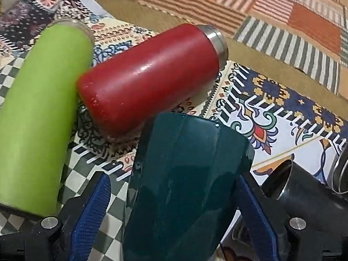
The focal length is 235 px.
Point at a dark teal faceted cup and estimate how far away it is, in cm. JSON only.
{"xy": [184, 202], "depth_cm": 10.7}
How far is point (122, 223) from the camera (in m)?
0.158
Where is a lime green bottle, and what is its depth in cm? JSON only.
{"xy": [34, 118], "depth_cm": 13.9}
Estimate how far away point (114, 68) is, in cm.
15.9
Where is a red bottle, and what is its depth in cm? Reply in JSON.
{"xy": [147, 81], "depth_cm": 16.1}
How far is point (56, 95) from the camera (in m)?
0.157
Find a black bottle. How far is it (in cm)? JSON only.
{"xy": [317, 209], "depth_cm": 10.2}
